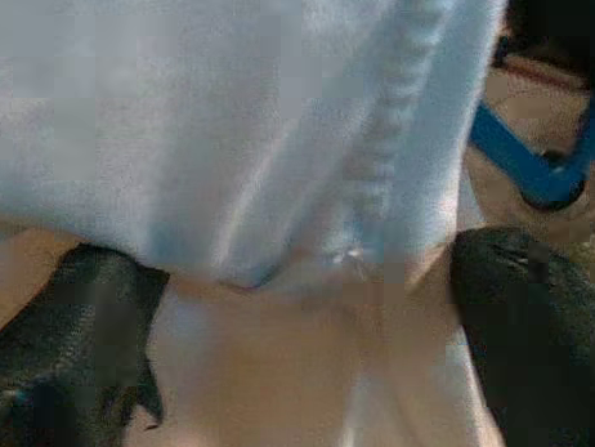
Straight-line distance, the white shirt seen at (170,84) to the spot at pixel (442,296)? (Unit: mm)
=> 59
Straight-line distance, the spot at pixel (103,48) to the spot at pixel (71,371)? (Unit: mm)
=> 42
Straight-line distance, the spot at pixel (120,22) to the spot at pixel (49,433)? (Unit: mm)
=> 52
